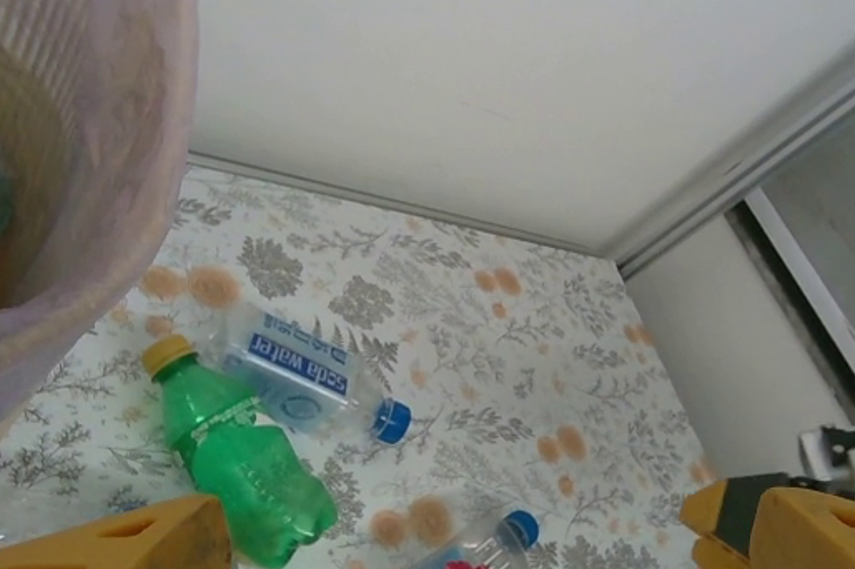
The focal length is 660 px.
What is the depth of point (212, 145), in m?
0.63
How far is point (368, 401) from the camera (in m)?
0.49
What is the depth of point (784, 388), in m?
0.91
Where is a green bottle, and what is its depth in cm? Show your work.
Location: (238, 460)
Opposite edges: (154, 346), (300, 544)
Size in the image = √((300 − 154)² + (544 − 346)²) = 246 px
Physical size ≈ 15.4 cm
Depth = focal length × physical size / size in the image = 660 × 15.4 / 246 = 41.3 cm
